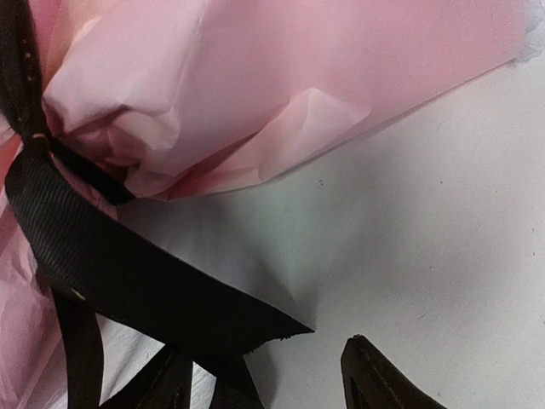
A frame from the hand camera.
Query: Roughly how far is the spot at (486, 270) from the spot at (493, 309) in the actual scene in centimeters?
Result: Straight line: 2.1cm.
Query: Is the spot at (493, 309) at less than 5cm from the camera?
Result: no
Query: What distance separates the spot at (110, 124) from the camera in centimeters?
Result: Its depth is about 7.6cm.
Query: distance camera the spot at (328, 174)
Measure in centimeters.
Result: That's 12.6cm.
